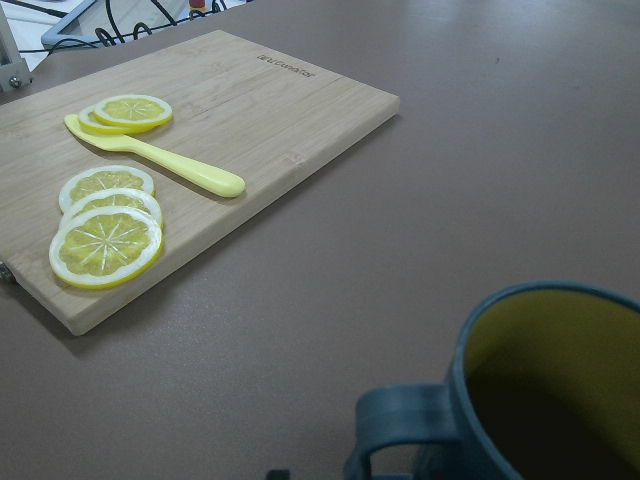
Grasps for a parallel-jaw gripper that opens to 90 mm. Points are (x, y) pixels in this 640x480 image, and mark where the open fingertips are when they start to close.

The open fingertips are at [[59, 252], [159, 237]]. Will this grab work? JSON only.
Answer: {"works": false, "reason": "too_narrow"}

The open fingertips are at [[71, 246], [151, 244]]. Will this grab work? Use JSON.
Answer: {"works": false, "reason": "too_narrow"}

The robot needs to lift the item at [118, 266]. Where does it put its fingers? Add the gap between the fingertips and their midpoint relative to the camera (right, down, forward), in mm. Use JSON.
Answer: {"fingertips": [[38, 243], [184, 234]], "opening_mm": 80, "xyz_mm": [-119, -2, 267]}

